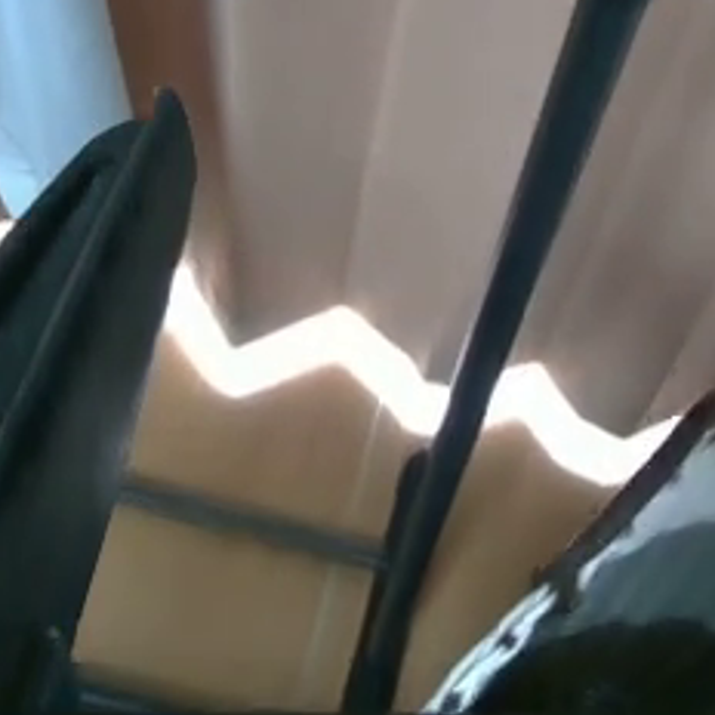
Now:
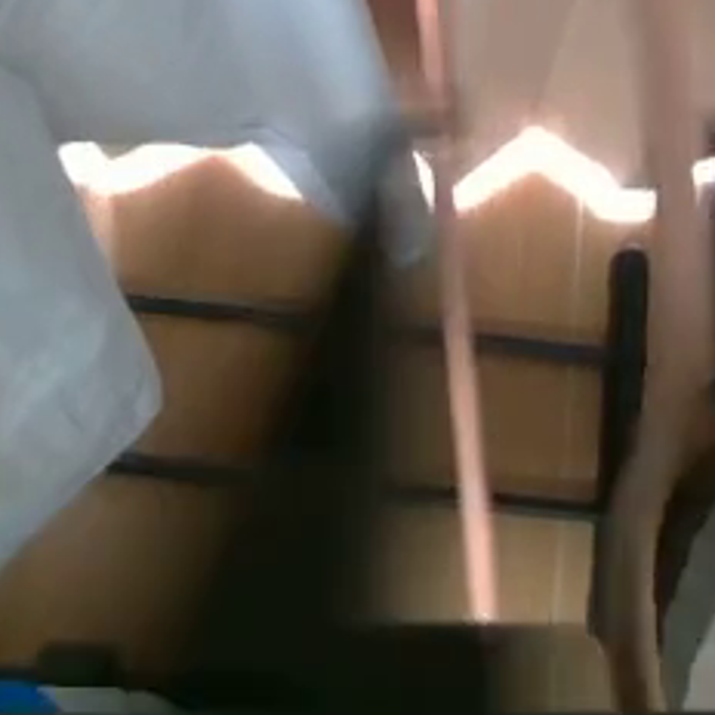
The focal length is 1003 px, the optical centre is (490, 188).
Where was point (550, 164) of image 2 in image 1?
[351, 353]
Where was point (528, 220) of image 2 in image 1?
[317, 417]
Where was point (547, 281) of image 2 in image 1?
[326, 479]
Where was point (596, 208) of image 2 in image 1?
[395, 410]
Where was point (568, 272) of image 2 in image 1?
[353, 473]
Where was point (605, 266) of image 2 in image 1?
[395, 472]
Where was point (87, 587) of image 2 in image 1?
out of view
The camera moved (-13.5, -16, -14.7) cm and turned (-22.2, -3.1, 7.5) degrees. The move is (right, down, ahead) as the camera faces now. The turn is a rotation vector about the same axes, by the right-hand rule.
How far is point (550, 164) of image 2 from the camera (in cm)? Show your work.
In image 1: (351, 353)
Lens distortion: small
Without the rotation = (351, 353) rotated by (22.2, 3.1, -7.5) degrees = (402, -26)
Parallax in y = -26 - 164 = -190 px
Pixels from centre = -26 - 188 = -214 px
Depth = (focal length * move down - pixels from centre * move ahead) / parallax = (1003 * (-16) - (-214) * (-14.7)) / (-190) = (-16048 - 3145.8) / (-190) = -19193.8 / (-190) = 101.0 cm
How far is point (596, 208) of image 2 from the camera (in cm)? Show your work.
In image 1: (395, 410)
Lens distortion: small
Without the rotation = (395, 410) rotated by (22.2, 3.1, -7.5) degrees = (455, 24)
Parallax in y = 24 - 208 = -184 px
Pixels from centre = 24 - 188 = -164 px
Depth = (focal length * move down - pixels from centre * move ahead) / parallax = (1003 * (-16) - (-164) * (-14.7)) / (-184) = (-16048 - 2410.8) / (-184) = -18458.8 / (-184) = 100.3 cm
